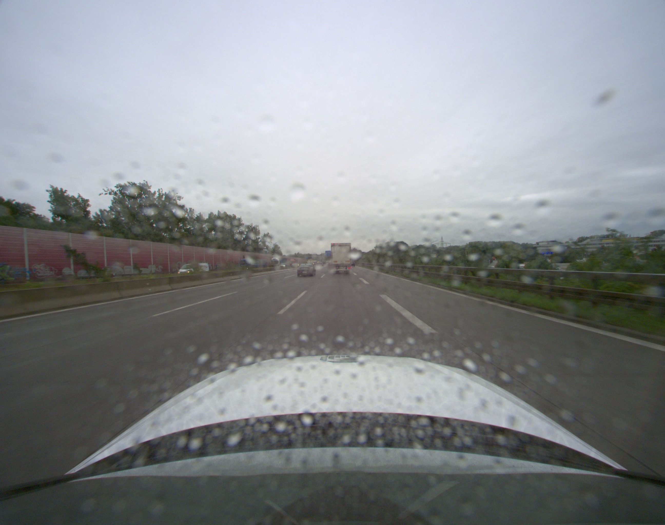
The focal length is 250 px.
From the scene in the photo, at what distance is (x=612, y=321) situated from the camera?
17.9 ft

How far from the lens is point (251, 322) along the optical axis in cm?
657

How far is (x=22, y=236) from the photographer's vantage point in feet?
81.6

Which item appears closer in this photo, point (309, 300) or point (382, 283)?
point (309, 300)

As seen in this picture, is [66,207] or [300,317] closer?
[300,317]

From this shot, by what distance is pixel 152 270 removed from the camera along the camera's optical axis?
4135 cm

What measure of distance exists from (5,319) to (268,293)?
842cm

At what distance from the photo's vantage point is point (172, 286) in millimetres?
15555

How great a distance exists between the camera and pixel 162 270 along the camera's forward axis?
43.7 meters

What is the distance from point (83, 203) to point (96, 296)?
9739 cm

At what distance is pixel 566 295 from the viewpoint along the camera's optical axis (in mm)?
6871

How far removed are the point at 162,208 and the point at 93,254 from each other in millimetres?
48589

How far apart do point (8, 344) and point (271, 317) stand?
17.0 ft

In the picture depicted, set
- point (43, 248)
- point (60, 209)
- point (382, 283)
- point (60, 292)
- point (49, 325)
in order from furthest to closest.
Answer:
point (60, 209)
point (43, 248)
point (382, 283)
point (60, 292)
point (49, 325)

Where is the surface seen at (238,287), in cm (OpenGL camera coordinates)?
(-638, -172, -1618)

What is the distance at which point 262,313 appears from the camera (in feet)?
25.1

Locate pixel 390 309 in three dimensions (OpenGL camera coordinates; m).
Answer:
(1.71, -1.54, -8.01)

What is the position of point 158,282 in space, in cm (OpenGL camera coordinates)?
(-1037, -125, -1448)

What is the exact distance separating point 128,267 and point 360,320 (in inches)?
1720

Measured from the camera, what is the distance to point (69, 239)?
2902 cm

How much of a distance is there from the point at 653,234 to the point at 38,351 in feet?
69.2

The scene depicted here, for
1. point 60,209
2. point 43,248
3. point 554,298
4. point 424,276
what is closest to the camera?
point 554,298
